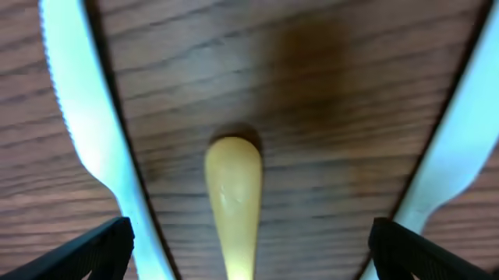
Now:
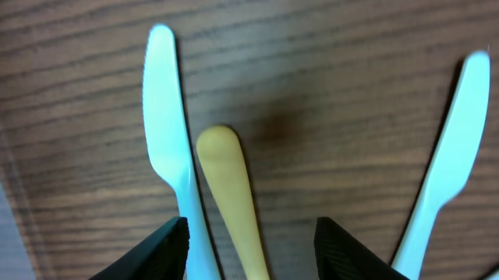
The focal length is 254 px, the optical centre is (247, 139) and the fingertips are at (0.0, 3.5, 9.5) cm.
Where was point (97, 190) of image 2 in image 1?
[12, 196]
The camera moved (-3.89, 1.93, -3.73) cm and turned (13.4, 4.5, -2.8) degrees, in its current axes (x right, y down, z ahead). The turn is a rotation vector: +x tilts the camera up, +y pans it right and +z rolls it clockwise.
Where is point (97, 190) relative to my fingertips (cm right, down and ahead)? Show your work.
Same point in image 1: (12, 196)
Lens distortion: small
With the camera's turn undone = (12, 196) rotated by (-13.4, -4.5, 2.8) degrees = (-56, 257)
Shift in x = -56 - 97 = -153 px
Pixels from centre = -56 - 247 = -303 px
Depth = (focal length * move right - pixels from centre * move ahead) / shift = (254 * (-3.89) - (-303) * (-3.73)) / (-153) = (-988.06 - 1130.19) / (-153) = -2118.25 / (-153) = 13.8 cm
Right of the camera = (x - centre x) * depth / focal length = (97 - 247) * 13.8 / 254 = -8.1 cm
Down from the camera = (y - centre y) * depth / focal length = (190 - 139) * 13.8 / 254 = 2.8 cm
From the fingertips = (right, down, depth) - fingertips = (-8.1, 2.8, 13.8) - (0.0, 3.5, 9.5) = (-8.1, -0.7, 4.3) cm
Between the fingers? no
